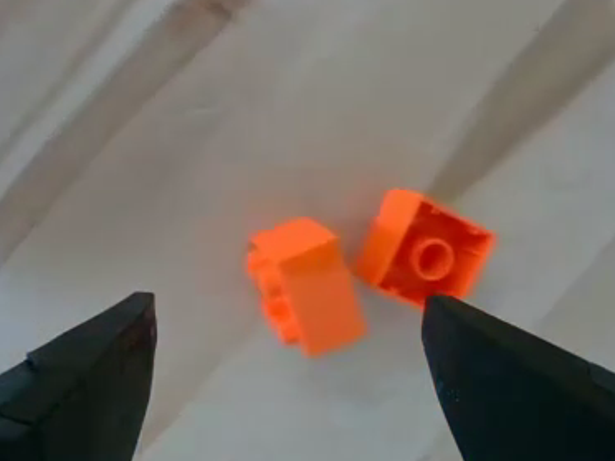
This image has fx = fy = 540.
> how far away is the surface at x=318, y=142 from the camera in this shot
Its depth is about 177 millimetres.
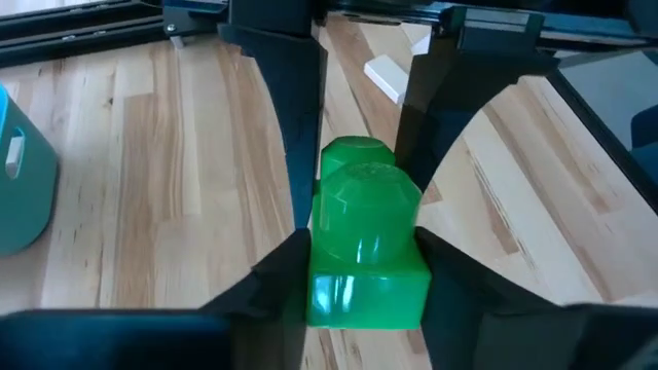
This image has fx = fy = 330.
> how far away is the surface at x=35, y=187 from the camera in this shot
Its depth is about 284 millimetres.
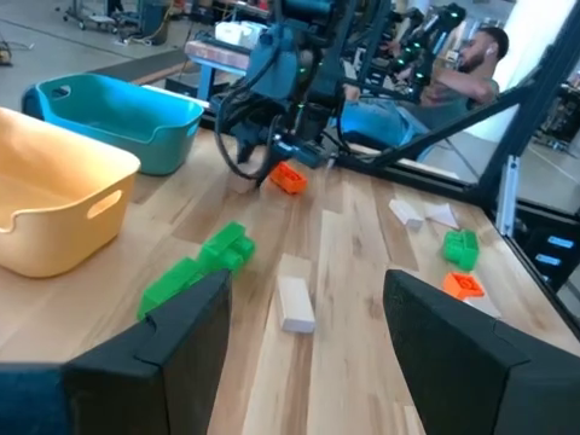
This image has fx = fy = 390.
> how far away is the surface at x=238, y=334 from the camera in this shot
Its depth is about 335 millimetres.
